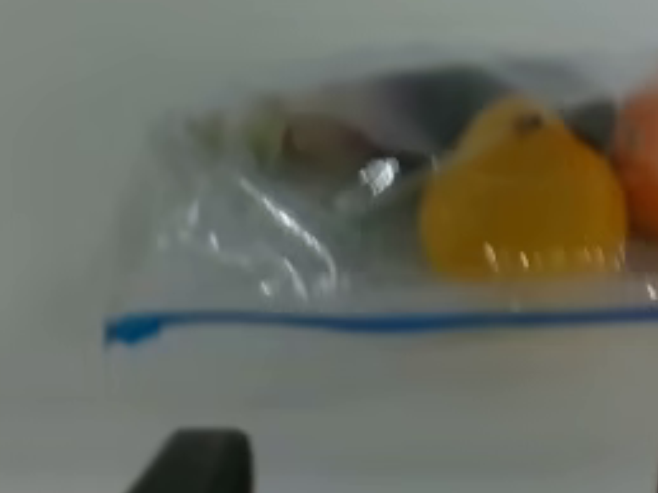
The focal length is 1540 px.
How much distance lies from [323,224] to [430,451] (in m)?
0.095

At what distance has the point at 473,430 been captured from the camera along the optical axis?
20.11 inches

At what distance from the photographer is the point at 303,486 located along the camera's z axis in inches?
19.43

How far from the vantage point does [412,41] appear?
2.186 feet

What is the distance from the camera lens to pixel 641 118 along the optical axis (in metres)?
0.577

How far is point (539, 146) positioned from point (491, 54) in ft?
0.437

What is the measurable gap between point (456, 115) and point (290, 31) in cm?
11.4

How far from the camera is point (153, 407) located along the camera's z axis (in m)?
0.515

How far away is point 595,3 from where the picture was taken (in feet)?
2.267

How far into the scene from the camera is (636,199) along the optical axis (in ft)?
1.812

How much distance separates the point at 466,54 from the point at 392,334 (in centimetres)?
17.1

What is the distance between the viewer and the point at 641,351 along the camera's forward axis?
1.762 feet

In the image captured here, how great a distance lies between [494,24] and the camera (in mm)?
677

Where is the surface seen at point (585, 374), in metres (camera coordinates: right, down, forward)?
(0.088, 0.044, 0.529)

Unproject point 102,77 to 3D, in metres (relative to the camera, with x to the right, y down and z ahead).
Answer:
(-0.094, -0.070, 0.643)

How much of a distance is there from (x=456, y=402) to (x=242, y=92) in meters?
0.184

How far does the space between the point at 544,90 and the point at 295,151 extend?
0.420 ft

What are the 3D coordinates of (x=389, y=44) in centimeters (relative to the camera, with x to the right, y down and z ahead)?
(2.6, -8.8, 66.5)
